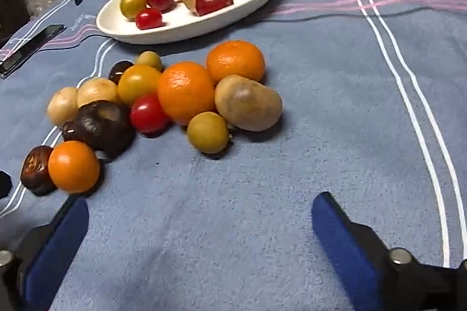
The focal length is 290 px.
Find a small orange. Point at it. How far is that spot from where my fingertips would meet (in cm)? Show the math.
Where the fingertips would meet: pixel (204, 196), depth ≈ 12.9 cm
Small orange: pixel (186, 87), depth ≈ 19.2 cm
Ahead = object depth - fingertip depth = 19.2 - 12.9 = 6.3 cm
Right of the fingertips ≈ -1.2 cm
Down from the fingertips ≈ -5.5 cm
Straight-line distance = √(ahead² + right² + down²) = √(6.3² + (-1.2)² + (-5.5)²) = 8.4 cm
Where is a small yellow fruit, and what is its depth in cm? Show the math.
Pixel: (207, 128)
Opposite edges: (208, 111), (208, 153)
Size in pixels = 153 - 111 = 42 px
True size ≈ 2.6 cm
Distance = focal length × true size / size in pixels = 290 × 2.6 / 42 = 18.0 cm
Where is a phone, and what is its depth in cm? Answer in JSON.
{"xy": [19, 57], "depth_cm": 45.1}
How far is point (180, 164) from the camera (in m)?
0.190
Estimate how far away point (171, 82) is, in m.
0.197
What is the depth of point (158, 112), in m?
0.210
